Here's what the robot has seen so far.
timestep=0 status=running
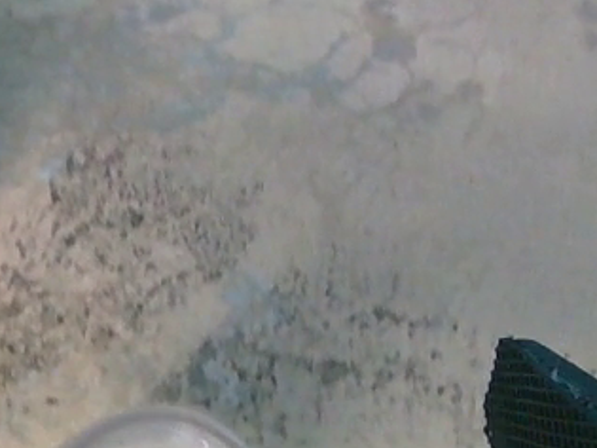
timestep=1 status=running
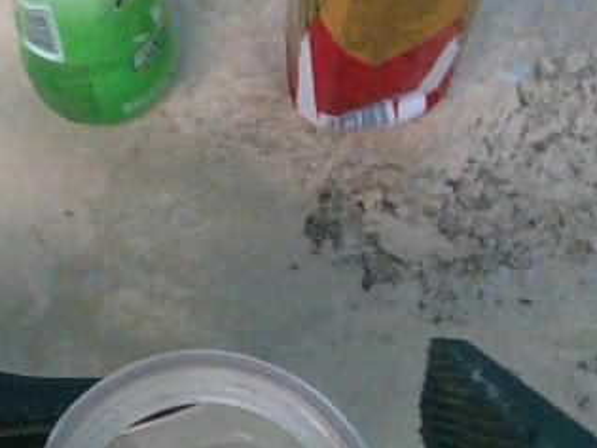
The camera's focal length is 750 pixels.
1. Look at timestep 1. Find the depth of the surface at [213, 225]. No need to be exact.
Roughly 316 millimeters from the viewpoint.
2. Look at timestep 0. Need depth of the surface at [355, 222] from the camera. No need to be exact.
362 millimeters from the camera.
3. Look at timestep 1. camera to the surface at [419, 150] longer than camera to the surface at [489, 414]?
yes
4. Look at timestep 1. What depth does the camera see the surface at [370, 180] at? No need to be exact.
The surface at [370, 180] sits about 329 millimeters away.
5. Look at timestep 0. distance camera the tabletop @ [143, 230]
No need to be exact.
Roughly 340 millimeters.
